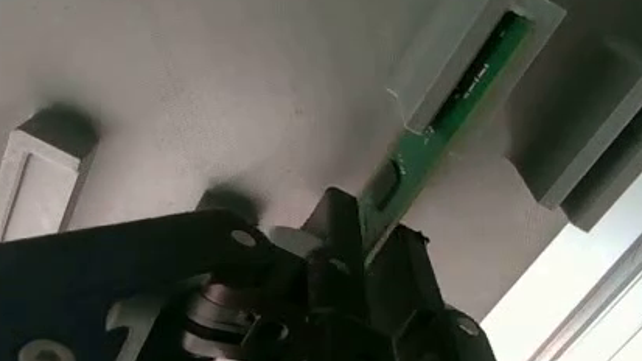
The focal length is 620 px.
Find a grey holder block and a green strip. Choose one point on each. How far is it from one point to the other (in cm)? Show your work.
Grey holder block: at (50, 151), depth ≈ 15.1 cm
Green strip: at (398, 181), depth ≈ 14.8 cm
Gap in the image plane ≈ 8.5 cm
Depth gap = 15.1 − 14.8 = 0.3 cm
Straight-line distance = √(gap in the image plane² + depth gap²) = √(8.5² + 0.3²) = 8.5 cm
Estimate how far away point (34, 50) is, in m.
0.149
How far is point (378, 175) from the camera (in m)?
0.159
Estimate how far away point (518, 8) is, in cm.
11.8
